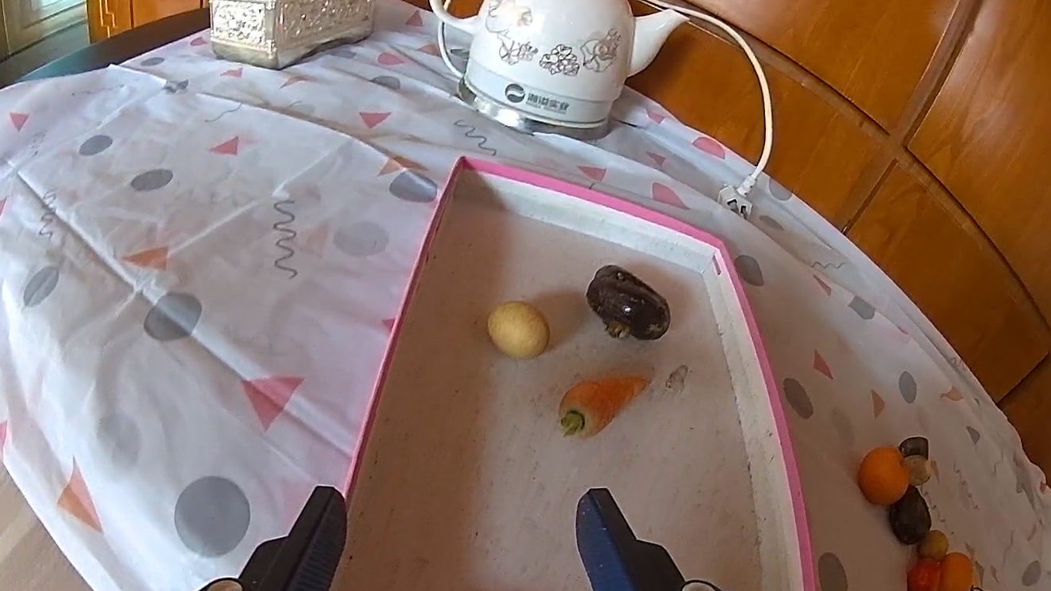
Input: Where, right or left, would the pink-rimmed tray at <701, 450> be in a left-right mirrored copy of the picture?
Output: Left
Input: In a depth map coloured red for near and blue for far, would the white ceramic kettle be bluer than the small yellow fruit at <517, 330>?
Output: Yes
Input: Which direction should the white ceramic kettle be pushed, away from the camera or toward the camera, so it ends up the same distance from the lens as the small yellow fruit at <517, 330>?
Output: Toward the camera
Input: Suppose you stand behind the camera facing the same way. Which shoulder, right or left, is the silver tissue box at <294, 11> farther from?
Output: Right
